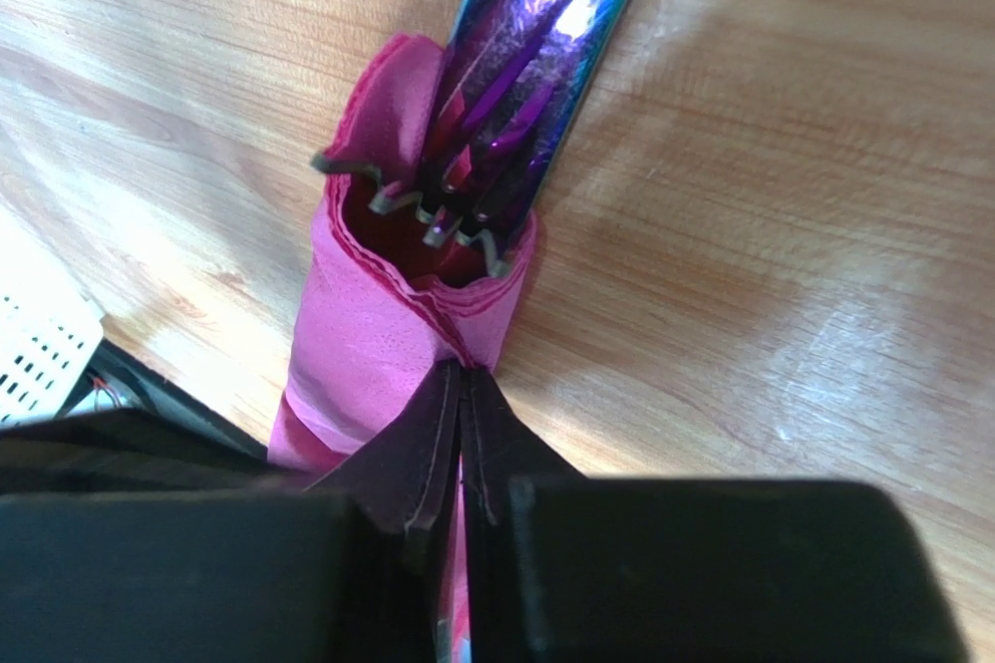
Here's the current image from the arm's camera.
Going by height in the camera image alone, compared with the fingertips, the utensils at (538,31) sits higher.
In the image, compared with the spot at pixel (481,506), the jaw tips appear higher.
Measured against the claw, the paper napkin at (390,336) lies left.
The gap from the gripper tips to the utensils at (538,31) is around 89 millimetres.
